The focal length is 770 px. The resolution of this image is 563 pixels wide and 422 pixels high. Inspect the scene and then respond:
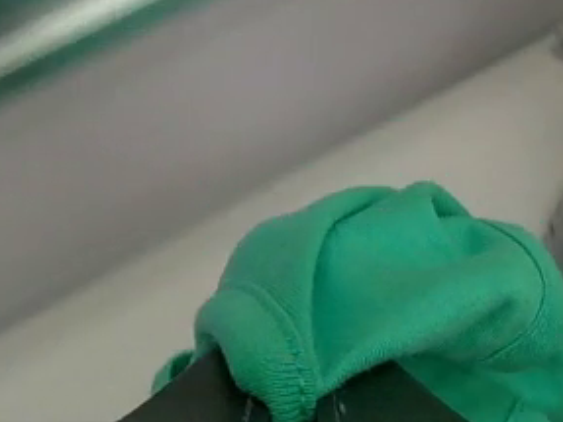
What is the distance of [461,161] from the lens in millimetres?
754

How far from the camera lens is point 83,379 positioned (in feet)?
2.251

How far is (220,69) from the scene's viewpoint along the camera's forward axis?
0.684 metres

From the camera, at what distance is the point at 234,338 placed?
107 mm

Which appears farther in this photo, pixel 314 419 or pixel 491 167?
pixel 491 167

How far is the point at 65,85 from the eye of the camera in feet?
2.033

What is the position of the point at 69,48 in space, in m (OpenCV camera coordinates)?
(-0.047, -0.036, 0.174)

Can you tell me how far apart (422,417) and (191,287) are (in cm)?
65.3

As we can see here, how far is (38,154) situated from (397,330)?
587mm

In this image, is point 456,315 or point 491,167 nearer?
point 456,315

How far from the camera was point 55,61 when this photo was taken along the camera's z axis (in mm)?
174

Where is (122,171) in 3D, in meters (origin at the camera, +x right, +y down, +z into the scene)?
(-0.143, -0.036, 0.703)

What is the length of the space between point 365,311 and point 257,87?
24.44 inches

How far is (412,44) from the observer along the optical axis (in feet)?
2.557

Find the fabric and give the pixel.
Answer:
[420, 291]

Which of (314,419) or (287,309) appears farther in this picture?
(287,309)

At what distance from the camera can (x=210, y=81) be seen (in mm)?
687
